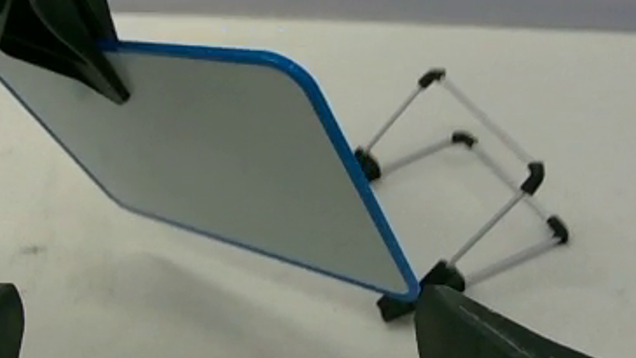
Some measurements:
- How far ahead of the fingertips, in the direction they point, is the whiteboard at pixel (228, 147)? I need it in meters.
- approximately 0.187 m
